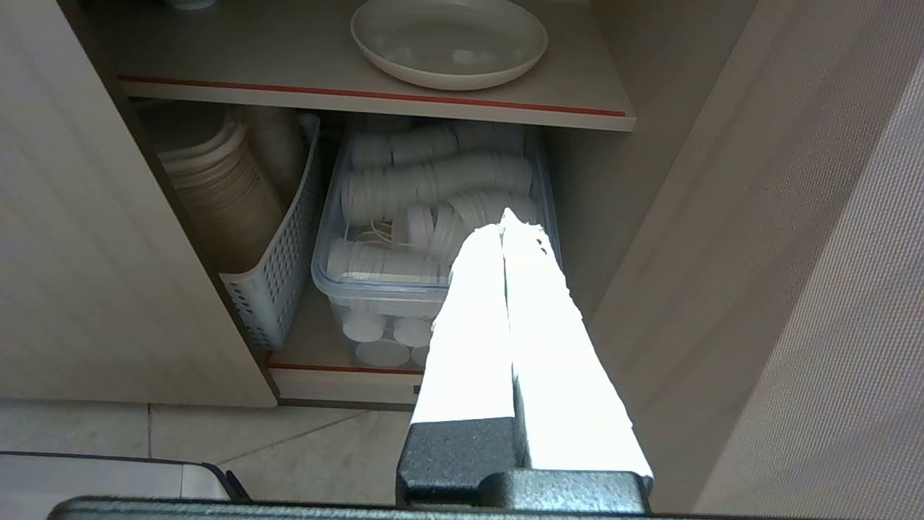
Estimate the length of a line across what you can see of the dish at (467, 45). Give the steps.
Actual span: about 19.6 cm
Opposite edges: (358, 45), (546, 45)
Span in the image = 546 - 358 = 188 px
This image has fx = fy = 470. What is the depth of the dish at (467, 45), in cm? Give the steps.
Depth = focal length * actual span / span in the image = 470 * 19.6 / 188 = 49.0 cm
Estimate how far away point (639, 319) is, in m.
0.420
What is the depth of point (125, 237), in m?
0.403
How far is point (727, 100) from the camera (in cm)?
29.7
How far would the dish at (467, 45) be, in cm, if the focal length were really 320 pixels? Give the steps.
Depth = focal length * actual span / span in the image = 320 * 19.6 / 188 = 33.4 cm
